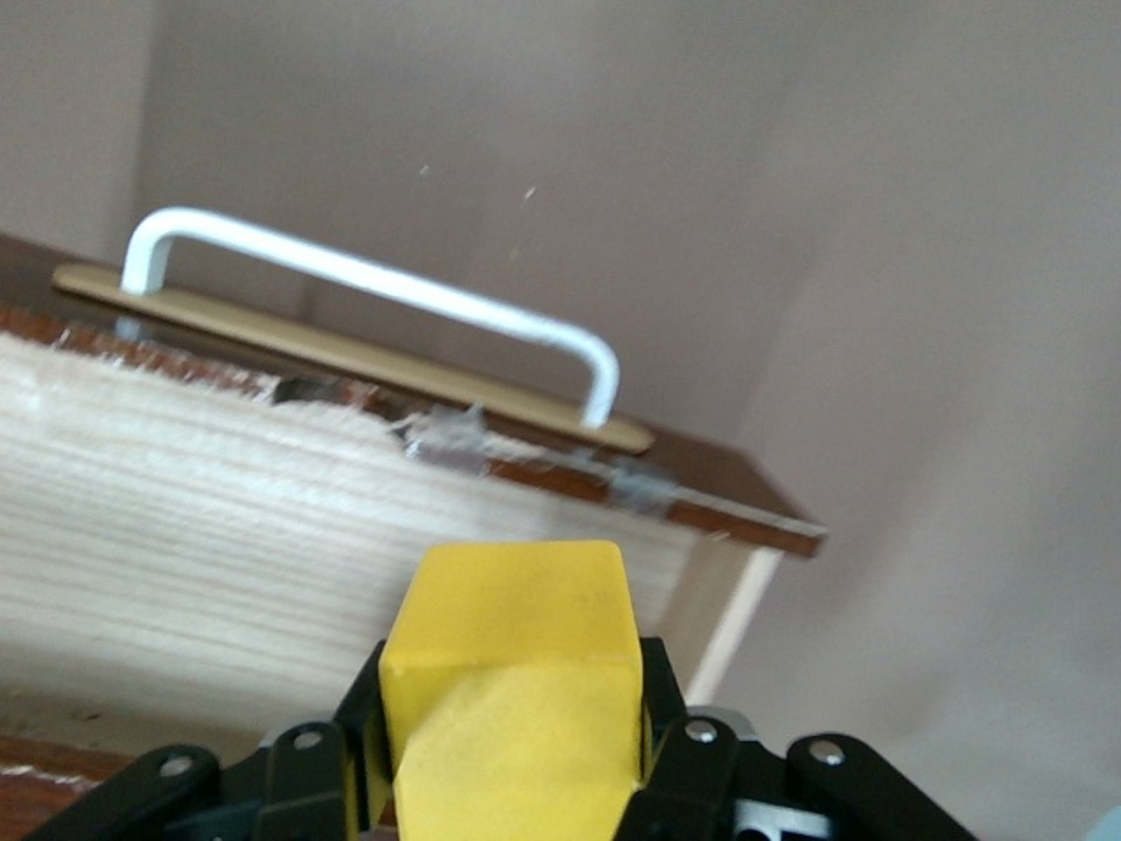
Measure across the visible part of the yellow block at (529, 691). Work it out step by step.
Real span ≈ 4.8 cm
Endpoints: (382, 691), (640, 691)
Apparent span = 640 − 382 = 258 px
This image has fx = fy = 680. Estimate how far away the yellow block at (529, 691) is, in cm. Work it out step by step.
Distance = focal length × real span ÷ apparent span = 680 × 4.8 ÷ 258 = 12.7 cm
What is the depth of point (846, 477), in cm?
43.5
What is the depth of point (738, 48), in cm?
33.6
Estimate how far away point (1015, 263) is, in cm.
38.9
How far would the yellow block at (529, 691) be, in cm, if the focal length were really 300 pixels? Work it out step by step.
Distance = focal length × real span ÷ apparent span = 300 × 4.8 ÷ 258 = 5.6 cm
